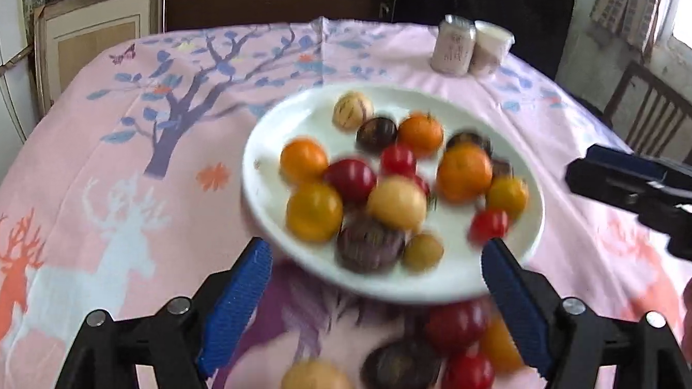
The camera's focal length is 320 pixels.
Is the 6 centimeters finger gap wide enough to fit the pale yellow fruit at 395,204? yes
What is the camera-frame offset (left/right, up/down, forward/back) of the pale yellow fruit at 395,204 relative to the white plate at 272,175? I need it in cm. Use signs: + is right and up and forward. (9.7, -1.8, -3.5)
